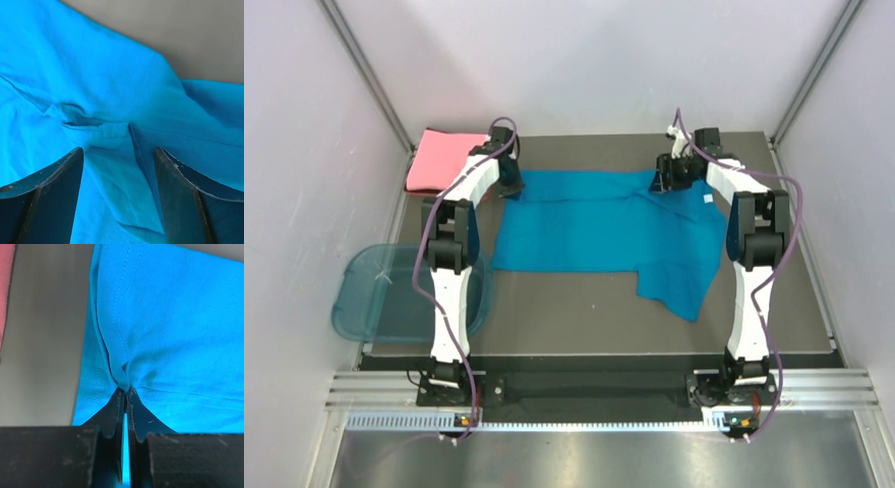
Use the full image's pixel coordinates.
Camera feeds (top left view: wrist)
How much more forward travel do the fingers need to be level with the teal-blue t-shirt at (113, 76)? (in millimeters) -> 58
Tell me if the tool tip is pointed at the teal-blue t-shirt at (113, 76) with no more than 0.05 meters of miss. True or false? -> True
